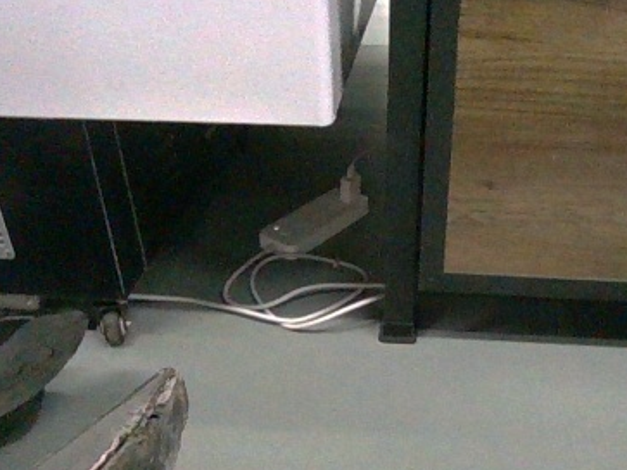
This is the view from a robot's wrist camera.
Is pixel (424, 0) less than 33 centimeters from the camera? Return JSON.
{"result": false}

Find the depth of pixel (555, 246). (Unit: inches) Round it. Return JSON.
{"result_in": 33}

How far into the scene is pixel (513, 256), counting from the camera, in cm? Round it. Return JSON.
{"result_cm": 86}

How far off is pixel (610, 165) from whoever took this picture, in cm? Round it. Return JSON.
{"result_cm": 79}

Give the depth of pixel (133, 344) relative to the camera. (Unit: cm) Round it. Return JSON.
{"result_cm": 97}

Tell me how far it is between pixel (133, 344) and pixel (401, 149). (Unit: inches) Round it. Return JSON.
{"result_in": 18}

